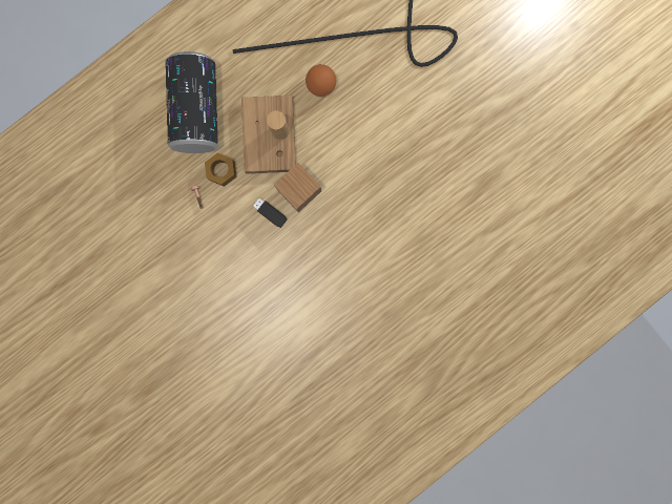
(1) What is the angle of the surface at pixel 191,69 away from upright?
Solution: About 74 deg
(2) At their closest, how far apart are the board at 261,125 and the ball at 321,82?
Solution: About 0.023 metres
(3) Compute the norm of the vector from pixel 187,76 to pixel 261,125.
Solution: About 0.116 metres
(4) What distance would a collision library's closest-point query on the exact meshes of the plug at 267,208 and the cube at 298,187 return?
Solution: About 0.017 metres
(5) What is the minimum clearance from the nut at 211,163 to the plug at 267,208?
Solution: About 0.044 metres
